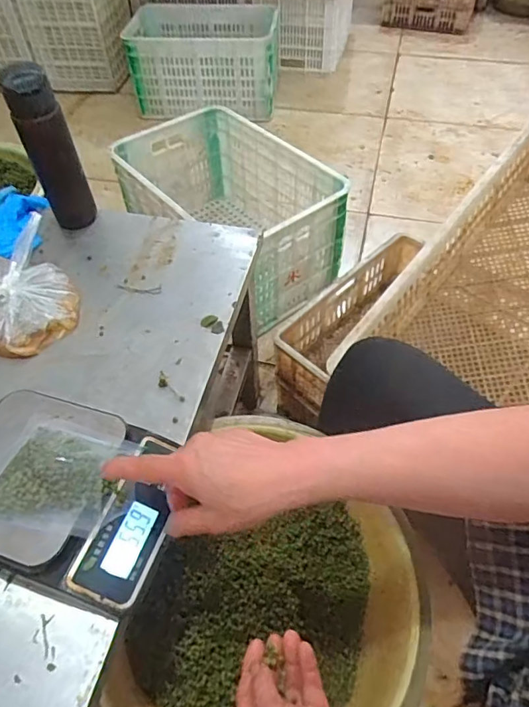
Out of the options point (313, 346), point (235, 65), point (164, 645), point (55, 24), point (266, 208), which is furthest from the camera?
point (55, 24)

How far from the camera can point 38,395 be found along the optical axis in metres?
0.528

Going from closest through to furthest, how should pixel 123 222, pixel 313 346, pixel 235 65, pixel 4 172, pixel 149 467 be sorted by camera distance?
pixel 149 467, pixel 123 222, pixel 313 346, pixel 4 172, pixel 235 65

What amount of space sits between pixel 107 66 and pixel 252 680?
2.389 meters

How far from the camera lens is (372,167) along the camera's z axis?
5.597 feet

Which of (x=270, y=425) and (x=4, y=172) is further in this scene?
(x=4, y=172)

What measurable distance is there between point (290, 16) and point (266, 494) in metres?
2.306

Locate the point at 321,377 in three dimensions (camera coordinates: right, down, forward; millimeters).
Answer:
(97, 39, 858)

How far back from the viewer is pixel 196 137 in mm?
1419

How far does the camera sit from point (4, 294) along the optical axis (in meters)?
0.638

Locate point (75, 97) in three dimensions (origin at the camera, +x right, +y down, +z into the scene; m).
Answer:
(-0.813, -1.104, 2.114)

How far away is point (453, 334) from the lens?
0.941 meters

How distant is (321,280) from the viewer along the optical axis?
4.268 feet

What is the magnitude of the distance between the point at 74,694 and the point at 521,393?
77.6cm

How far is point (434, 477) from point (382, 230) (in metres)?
1.267

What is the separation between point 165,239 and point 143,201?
527 millimetres

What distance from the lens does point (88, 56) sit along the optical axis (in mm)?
2104

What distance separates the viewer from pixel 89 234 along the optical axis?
767 millimetres

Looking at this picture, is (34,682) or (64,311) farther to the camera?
(64,311)

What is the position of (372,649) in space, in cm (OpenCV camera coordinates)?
(12.2, 33.2, 59.5)

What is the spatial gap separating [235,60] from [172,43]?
0.238 m

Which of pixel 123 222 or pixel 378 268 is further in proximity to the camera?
pixel 378 268

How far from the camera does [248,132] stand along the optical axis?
4.341 feet
